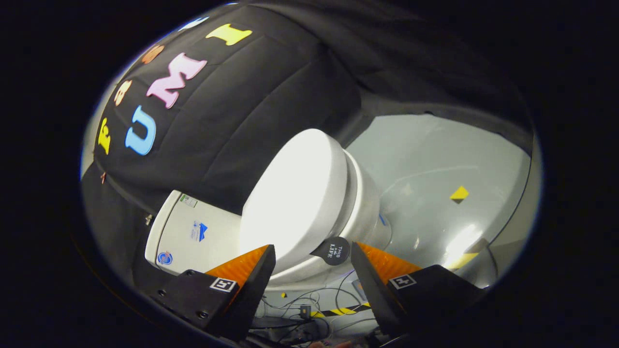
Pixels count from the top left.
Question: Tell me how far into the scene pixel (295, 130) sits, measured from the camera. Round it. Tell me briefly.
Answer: 0.82 m or so.

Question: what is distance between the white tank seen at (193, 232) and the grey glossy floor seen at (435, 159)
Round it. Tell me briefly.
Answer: Roughly 0.91 m in a straight line.

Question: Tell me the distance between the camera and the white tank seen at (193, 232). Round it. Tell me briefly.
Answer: It's roughly 0.34 m from the lens.

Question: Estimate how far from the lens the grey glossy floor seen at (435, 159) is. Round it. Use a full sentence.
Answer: The camera is 0.50 m from the grey glossy floor seen at (435, 159).

